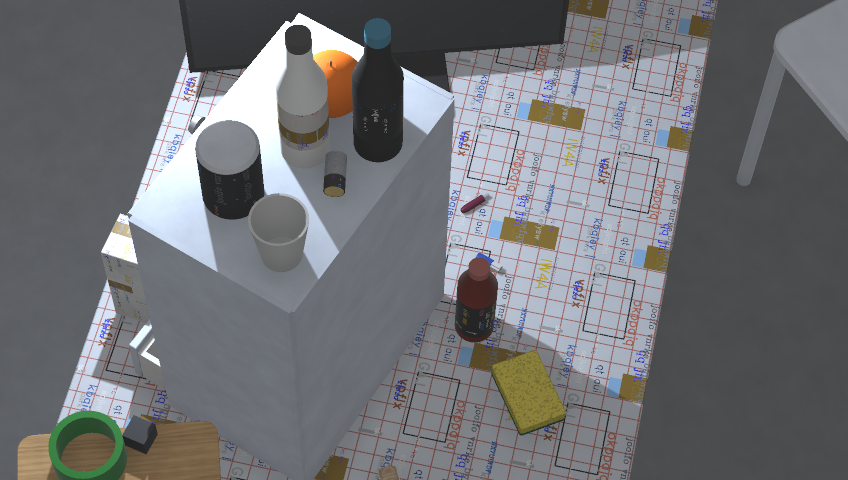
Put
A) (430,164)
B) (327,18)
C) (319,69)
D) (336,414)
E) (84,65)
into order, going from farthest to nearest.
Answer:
(84,65), (327,18), (336,414), (430,164), (319,69)

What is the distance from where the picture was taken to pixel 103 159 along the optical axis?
3815mm

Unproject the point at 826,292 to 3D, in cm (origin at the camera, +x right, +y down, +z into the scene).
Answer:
(75.8, 9.9, 369.6)

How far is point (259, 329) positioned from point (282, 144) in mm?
224

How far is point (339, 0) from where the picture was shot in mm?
2838

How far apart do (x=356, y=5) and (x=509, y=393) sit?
605 millimetres

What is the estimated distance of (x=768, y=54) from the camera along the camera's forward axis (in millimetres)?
3968

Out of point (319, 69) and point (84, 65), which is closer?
point (319, 69)

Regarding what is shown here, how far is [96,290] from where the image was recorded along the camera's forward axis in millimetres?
3671

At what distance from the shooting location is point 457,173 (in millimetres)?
2970

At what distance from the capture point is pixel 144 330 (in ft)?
8.91

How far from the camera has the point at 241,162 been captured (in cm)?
223.7

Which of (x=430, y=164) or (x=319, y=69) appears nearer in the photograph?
(x=319, y=69)

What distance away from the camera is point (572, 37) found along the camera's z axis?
10.171 feet

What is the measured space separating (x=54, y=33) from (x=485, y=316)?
61.05 inches

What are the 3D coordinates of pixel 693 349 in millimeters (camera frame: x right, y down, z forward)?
(499, 203, 3631)

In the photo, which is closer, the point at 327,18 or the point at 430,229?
the point at 430,229

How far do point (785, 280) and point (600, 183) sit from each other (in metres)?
0.87

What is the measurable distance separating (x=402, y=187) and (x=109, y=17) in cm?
173.6

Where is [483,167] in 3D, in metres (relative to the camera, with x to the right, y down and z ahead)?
(0.090, -0.110, 2.976)

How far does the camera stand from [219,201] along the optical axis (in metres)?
2.29

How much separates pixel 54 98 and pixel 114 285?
3.972 feet

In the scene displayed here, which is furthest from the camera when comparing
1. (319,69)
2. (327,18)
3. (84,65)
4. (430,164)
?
(84,65)
